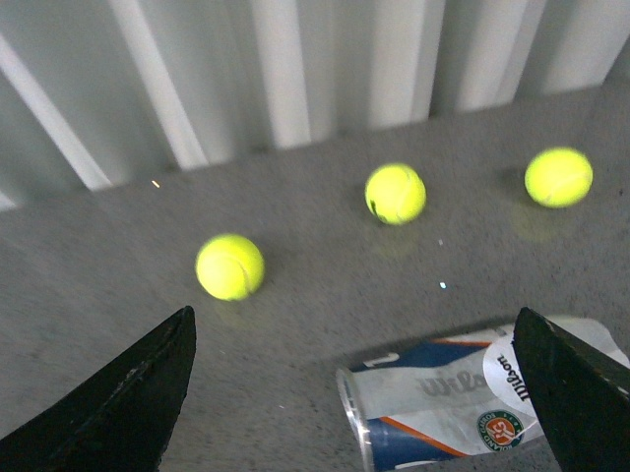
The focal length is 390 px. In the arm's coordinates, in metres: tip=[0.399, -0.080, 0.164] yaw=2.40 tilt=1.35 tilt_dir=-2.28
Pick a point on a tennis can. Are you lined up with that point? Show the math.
Tennis can: pixel (463, 403)
Going straight down, the gripper lands: below the image
Gap right in the image ≈ 0.075 m
Gap up in the image ≈ 0.069 m
Image right, in the arm's axes = (cos(yaw), sin(yaw)) = (cos(2.40), sin(2.40)) = (-0.737, 0.675)
Image up, in the arm's axes = (-sin(yaw), cos(yaw)) = (-0.675, -0.737)
Move = gap right * image right + gap up * image up = 0.075 * (-0.737, 0.675) + 0.069 * (-0.675, -0.737) = (-0.102, 0.000) m
Goal = tip + move = (0.399, -0.080) + (-0.102, 0.000) = (0.297, -0.080) m
Length of the move = sqrt((-0.102)^2 + 0.000^2) = 0.102 m
Lined up (within 0.02 m)? 0.102 >= 0.02, so no
